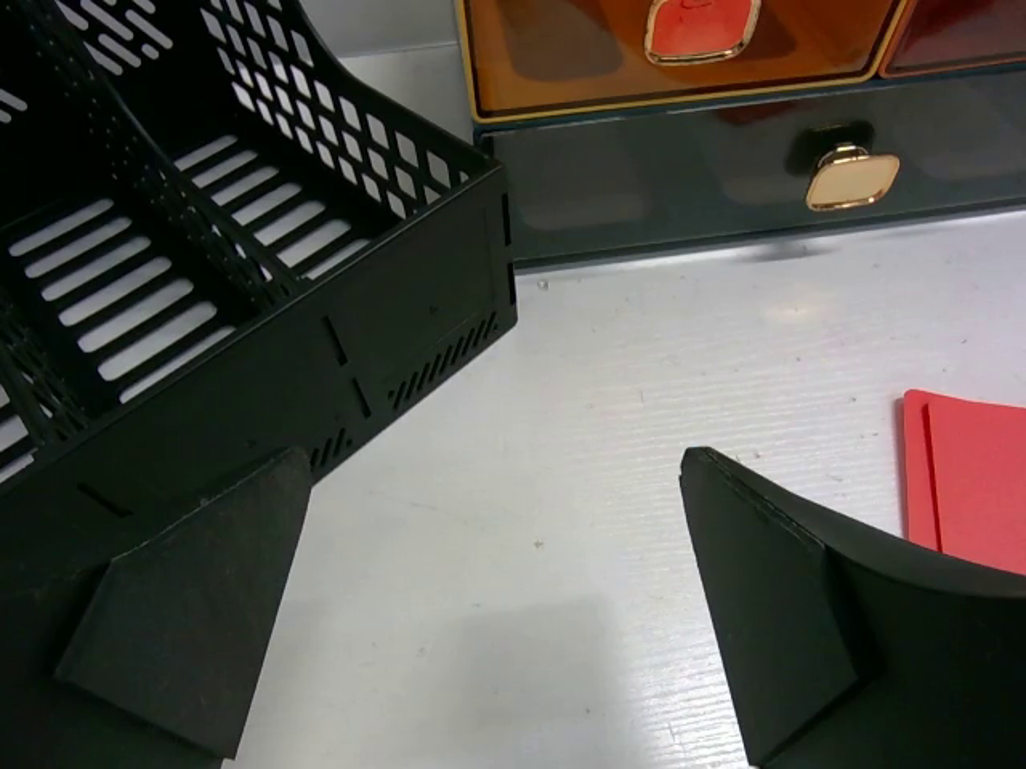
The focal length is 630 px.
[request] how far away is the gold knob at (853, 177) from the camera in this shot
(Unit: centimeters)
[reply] I'd estimate 27.5 centimeters.
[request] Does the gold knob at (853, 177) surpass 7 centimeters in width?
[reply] no
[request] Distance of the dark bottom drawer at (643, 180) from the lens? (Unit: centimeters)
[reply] Estimated at 27.5 centimeters.
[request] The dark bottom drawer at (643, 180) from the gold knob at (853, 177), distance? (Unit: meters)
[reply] 0.094 meters or so.
